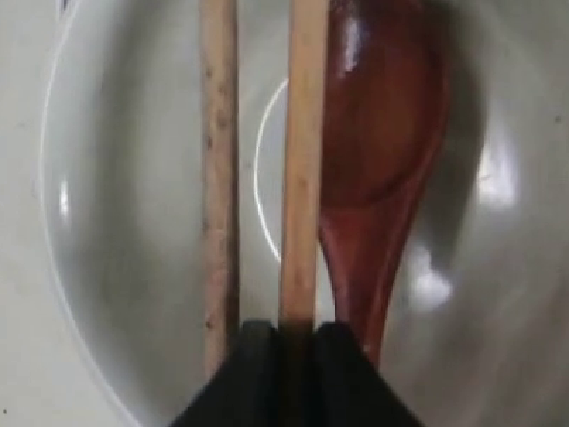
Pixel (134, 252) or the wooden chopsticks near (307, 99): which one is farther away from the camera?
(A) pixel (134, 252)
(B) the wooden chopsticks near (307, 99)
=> (A)
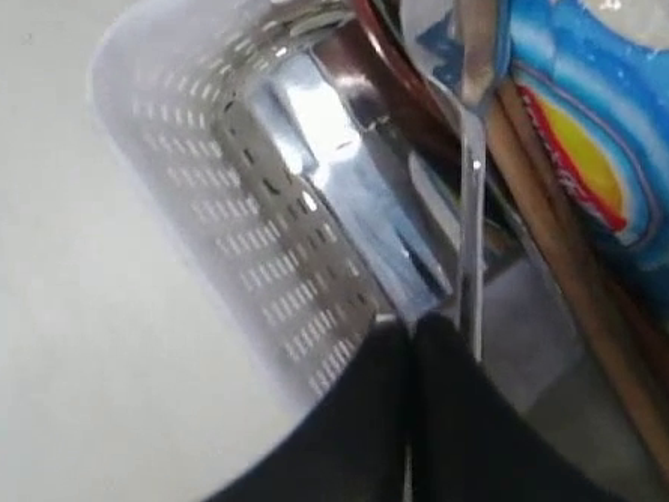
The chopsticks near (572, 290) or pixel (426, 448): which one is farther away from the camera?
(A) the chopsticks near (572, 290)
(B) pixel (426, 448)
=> (A)
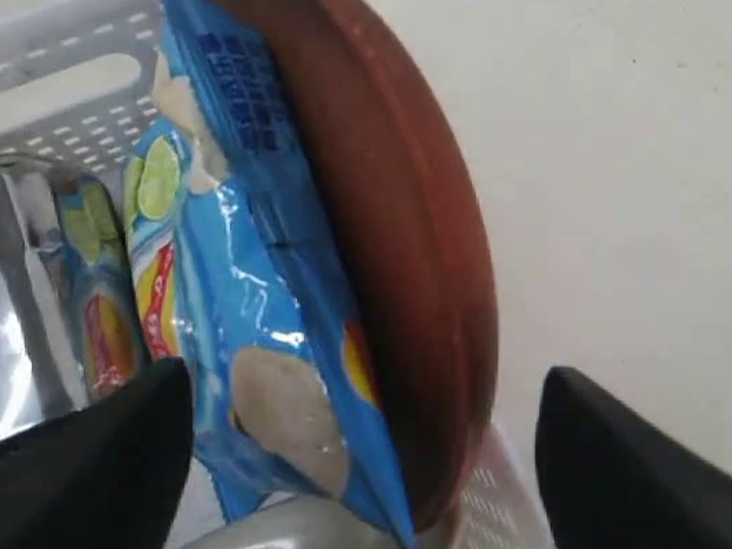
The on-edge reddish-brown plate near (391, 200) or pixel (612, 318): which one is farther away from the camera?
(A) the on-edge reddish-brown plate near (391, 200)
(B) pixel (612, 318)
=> (B)
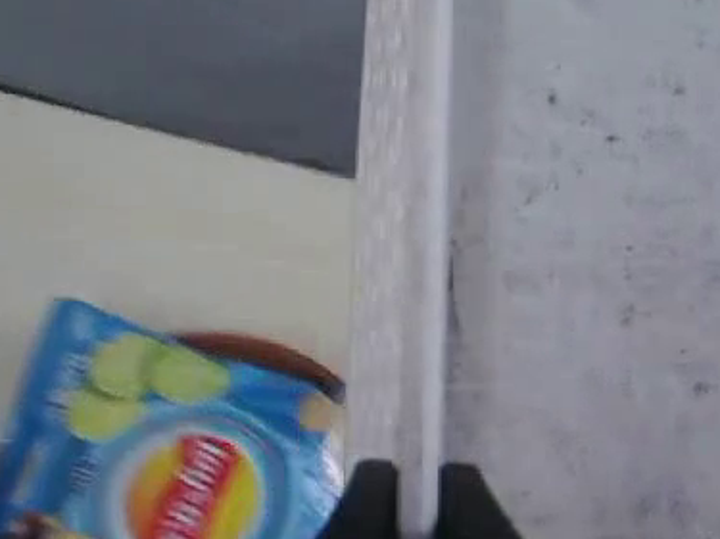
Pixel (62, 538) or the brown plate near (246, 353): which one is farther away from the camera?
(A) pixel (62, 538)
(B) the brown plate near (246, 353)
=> (B)
